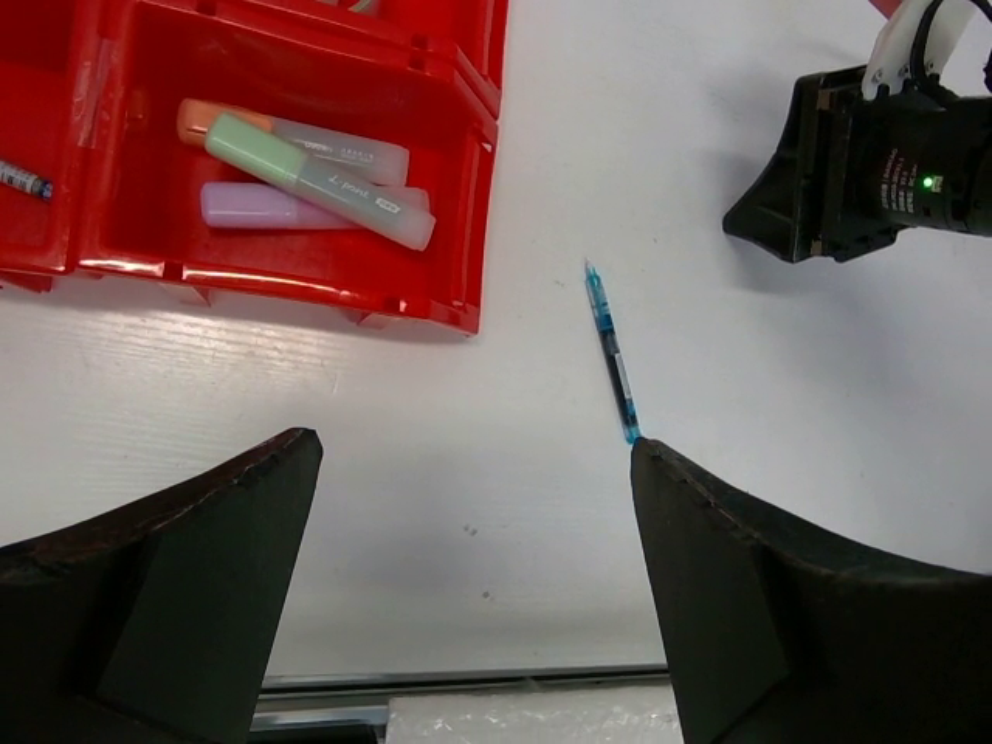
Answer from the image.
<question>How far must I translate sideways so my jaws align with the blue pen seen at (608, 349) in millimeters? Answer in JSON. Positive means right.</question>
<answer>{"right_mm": 76}</answer>
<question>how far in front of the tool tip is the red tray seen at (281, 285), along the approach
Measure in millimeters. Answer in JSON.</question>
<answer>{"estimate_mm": 108}</answer>
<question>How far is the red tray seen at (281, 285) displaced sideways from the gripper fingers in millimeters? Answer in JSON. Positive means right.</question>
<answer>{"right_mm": -84}</answer>
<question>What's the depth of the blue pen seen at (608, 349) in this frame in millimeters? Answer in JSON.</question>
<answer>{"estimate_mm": 387}</answer>
